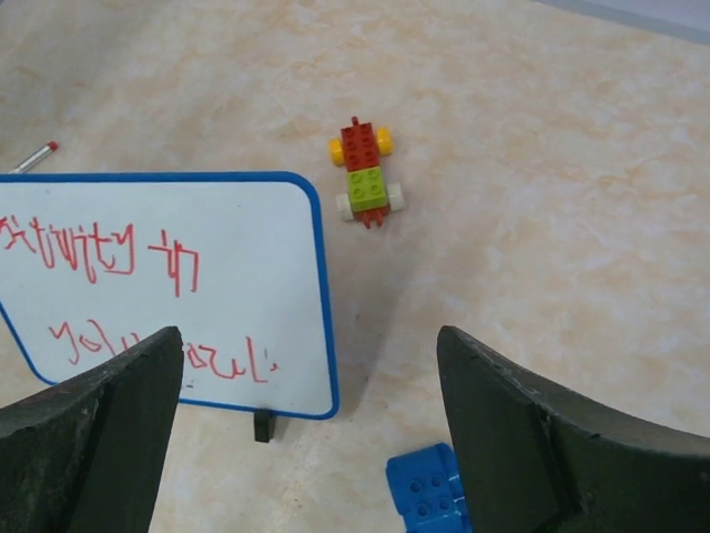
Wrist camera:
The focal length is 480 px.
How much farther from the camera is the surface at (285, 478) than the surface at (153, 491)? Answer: 0.293 meters
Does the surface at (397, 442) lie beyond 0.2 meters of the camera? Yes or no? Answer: Yes
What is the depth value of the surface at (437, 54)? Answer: 0.535 meters
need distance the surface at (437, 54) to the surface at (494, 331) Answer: 0.312 meters
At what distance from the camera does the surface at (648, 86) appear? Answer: 0.484 meters
